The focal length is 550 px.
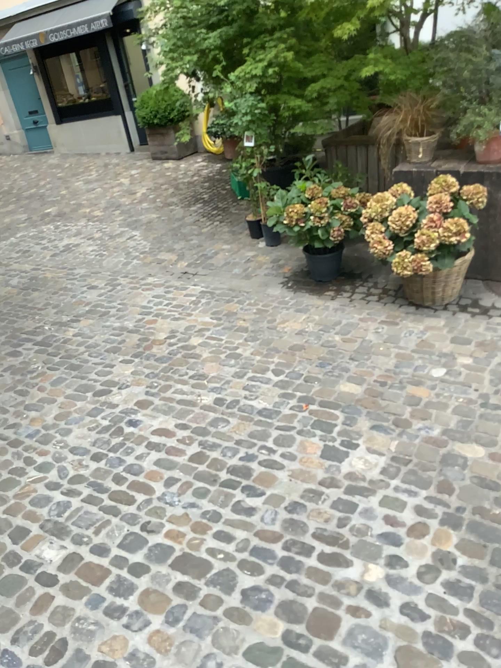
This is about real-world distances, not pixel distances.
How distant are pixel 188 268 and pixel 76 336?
4.25ft

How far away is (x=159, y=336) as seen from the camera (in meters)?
3.59

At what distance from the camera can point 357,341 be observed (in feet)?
10.5

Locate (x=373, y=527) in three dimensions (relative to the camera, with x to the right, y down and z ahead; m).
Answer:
(0.44, 0.71, 1.96)

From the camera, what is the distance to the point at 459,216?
339 centimetres

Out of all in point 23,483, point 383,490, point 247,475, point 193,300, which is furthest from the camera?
point 193,300

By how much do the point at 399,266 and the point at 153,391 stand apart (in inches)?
63.1

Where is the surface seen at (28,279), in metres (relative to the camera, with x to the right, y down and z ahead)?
(-1.99, -0.43, 4.98)

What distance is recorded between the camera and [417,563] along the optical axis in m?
1.80

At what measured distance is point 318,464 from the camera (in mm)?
2295

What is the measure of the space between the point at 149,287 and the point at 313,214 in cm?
146

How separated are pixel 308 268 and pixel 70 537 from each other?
261 centimetres

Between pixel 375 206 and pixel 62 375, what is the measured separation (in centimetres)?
216

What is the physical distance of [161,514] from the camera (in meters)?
2.14

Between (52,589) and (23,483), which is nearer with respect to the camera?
(52,589)

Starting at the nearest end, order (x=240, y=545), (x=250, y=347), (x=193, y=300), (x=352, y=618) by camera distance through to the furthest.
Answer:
(x=352, y=618) → (x=240, y=545) → (x=250, y=347) → (x=193, y=300)

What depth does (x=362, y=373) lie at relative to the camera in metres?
2.88

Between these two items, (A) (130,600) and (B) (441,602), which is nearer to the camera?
(B) (441,602)

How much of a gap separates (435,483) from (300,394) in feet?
2.78

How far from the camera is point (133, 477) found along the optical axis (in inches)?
93.2

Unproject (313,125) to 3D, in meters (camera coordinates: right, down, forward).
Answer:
(0.54, -1.71, 4.68)

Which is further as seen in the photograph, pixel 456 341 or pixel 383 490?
pixel 456 341

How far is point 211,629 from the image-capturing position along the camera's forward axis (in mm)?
1683
